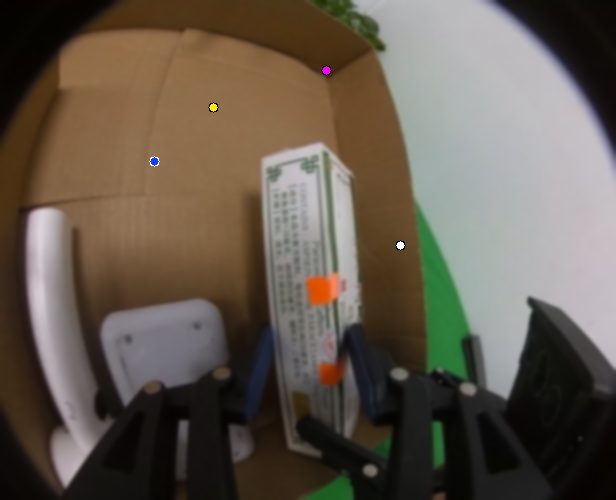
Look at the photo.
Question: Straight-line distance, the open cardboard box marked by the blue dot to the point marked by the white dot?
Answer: about 0.170 metres

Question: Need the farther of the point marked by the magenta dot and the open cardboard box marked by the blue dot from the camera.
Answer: the point marked by the magenta dot

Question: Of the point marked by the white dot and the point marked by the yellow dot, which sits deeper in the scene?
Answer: the point marked by the white dot

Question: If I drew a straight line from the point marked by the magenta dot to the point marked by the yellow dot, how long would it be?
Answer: about 0.147 metres

